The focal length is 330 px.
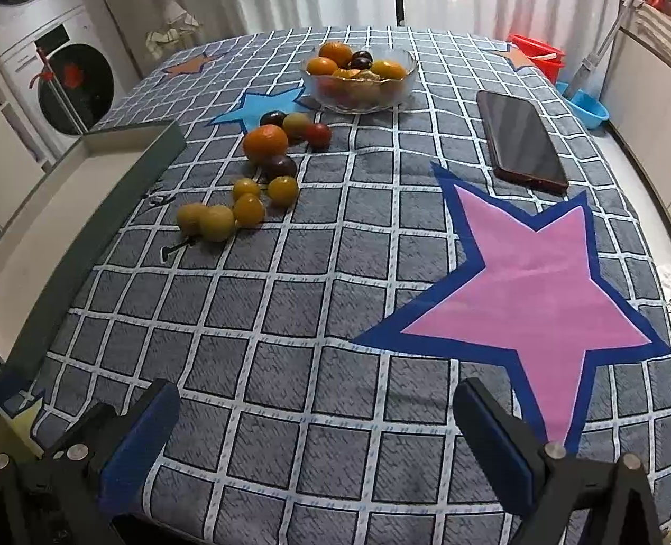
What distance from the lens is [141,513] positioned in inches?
4.86

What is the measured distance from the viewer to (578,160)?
0.837 ft

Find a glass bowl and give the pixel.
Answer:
(359,79)

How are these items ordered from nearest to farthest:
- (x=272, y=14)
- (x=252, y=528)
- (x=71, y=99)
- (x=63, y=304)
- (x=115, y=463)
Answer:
1. (x=115, y=463)
2. (x=252, y=528)
3. (x=63, y=304)
4. (x=71, y=99)
5. (x=272, y=14)

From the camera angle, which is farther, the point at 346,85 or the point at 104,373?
the point at 346,85

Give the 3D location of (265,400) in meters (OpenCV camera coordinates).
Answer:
(-0.037, 0.069, 0.163)

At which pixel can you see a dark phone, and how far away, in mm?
(522, 140), 264 mm

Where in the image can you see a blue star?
(265, 105)

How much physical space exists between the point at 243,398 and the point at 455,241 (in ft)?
0.551

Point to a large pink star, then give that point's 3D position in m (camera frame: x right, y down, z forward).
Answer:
(524, 293), at (0.124, 0.012, 0.186)

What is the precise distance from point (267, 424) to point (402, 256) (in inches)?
5.20

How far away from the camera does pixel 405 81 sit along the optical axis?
27.4 centimetres

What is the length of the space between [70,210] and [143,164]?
0.425 ft

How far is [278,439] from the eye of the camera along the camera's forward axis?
152 mm

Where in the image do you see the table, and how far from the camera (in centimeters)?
(334, 309), 18.9 centimeters

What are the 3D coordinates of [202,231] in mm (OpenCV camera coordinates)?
(-96, -30, 220)

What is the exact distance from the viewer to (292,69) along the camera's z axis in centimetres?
40.4

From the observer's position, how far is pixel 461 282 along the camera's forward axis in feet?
0.639

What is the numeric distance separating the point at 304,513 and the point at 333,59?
1.309ft

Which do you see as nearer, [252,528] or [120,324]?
[252,528]

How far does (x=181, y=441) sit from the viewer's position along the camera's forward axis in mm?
151

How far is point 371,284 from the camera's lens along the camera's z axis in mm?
200
